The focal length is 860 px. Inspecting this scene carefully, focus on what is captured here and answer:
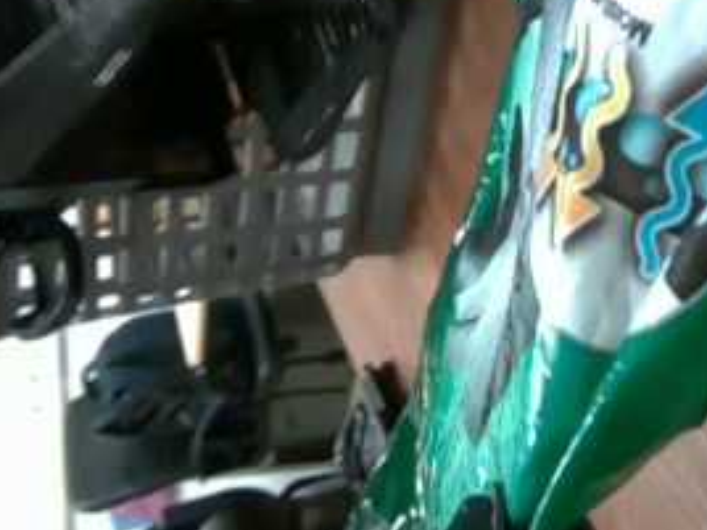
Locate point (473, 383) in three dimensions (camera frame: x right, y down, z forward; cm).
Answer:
(1.5, 1.5, 10.6)

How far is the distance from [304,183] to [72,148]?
0.311m

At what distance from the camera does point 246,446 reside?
2857 millimetres

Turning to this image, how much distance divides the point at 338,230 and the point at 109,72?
384 mm

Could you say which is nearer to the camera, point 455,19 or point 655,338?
point 655,338

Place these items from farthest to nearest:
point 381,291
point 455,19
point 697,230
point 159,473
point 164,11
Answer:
point 159,473 > point 381,291 > point 455,19 > point 164,11 > point 697,230

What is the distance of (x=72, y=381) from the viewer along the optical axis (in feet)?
11.016

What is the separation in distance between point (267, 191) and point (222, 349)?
235.5 centimetres

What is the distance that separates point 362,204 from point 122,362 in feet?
8.271

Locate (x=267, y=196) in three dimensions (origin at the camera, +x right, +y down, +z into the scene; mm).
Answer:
(-50, -43, 549)

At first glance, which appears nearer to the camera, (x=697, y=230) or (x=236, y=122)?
(x=697, y=230)

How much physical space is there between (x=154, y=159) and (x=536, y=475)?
229 millimetres

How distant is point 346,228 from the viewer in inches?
23.06

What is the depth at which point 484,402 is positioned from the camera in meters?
0.101

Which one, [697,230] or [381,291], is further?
[381,291]

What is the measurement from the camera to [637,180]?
0.074 metres

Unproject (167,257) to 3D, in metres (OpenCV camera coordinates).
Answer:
(-0.109, -0.006, 0.550)

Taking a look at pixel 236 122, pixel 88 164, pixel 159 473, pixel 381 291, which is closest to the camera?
pixel 88 164

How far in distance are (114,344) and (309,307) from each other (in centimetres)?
68.0

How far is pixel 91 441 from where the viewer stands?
2.939 meters

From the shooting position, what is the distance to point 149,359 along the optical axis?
2.929 meters

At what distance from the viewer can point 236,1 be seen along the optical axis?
301mm

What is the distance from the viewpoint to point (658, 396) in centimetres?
7.1
